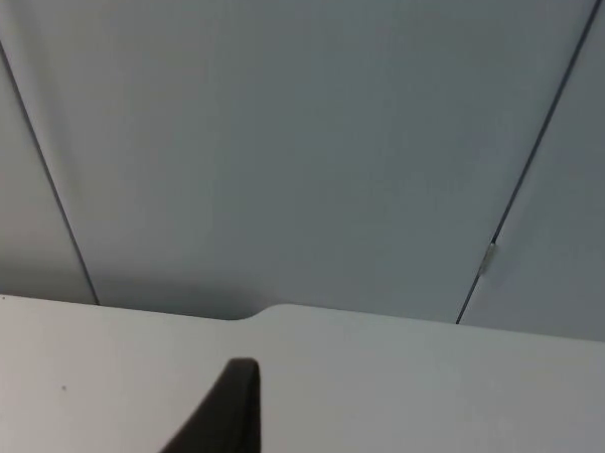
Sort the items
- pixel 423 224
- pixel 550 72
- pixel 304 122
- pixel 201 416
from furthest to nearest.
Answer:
1. pixel 423 224
2. pixel 304 122
3. pixel 550 72
4. pixel 201 416

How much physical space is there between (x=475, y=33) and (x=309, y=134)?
14.2cm

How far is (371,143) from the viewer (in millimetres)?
479

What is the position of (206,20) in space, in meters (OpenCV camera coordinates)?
(-0.064, -0.138, 0.417)

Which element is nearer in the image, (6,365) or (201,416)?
(201,416)

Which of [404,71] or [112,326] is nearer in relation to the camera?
[404,71]

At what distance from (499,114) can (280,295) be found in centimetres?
31.2

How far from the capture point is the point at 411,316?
0.657m

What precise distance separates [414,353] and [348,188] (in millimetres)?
210

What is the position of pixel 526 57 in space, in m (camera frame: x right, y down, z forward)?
(0.145, -0.109, 0.408)

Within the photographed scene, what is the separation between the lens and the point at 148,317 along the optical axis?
0.648 m

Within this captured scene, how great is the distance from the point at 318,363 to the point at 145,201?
0.768 ft

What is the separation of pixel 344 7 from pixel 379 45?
0.116ft

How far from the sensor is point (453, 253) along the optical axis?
568 mm

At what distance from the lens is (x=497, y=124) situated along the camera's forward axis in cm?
45.0

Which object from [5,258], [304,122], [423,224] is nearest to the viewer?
[304,122]

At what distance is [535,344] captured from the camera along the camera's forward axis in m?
0.644

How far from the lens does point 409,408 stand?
588 mm

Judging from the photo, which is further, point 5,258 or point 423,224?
point 5,258

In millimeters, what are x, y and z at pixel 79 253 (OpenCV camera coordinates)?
(-236, 28, 648)

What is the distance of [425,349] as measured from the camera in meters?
0.634

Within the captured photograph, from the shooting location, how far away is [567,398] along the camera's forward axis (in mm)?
602

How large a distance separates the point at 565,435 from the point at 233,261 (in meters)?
0.357
